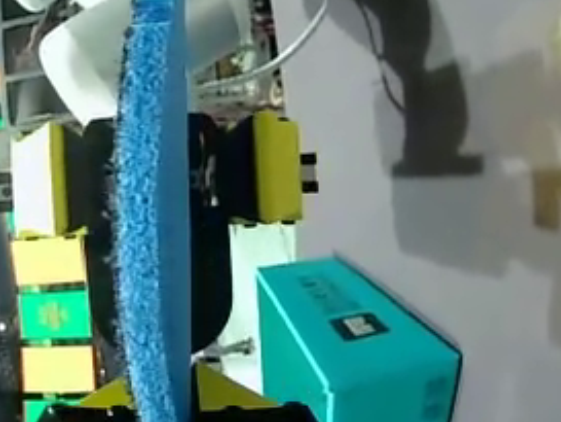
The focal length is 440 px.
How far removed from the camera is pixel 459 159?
0.377m

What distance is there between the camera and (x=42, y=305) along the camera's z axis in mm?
6053

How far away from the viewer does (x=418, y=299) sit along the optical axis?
47.4cm

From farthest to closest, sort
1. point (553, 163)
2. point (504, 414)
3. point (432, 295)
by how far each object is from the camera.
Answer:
point (432, 295), point (504, 414), point (553, 163)

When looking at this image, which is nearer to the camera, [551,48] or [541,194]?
[551,48]

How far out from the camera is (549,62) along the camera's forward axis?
9.72 inches

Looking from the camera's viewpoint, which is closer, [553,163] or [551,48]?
[551,48]

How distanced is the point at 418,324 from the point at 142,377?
0.451m

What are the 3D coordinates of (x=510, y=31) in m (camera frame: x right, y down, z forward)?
(0.180, -0.130, 0.277)

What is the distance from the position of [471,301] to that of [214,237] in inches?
11.39

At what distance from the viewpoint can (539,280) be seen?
286 mm

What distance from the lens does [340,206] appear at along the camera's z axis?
2.269ft

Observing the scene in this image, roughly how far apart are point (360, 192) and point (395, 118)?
14.7cm

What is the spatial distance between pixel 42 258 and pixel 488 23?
7.063 meters

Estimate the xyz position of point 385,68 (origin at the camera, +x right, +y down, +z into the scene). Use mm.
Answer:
(128, -164, 485)

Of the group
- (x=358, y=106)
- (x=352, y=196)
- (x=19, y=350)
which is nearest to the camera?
(x=358, y=106)

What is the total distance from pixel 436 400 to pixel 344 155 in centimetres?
38.0

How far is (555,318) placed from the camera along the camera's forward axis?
268mm

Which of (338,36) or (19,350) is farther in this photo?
(19,350)

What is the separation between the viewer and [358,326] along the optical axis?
472 millimetres

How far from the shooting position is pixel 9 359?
5.650 metres

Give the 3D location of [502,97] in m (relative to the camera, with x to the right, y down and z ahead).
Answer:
(0.179, -0.086, 0.305)

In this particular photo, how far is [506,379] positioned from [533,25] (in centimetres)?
27.7
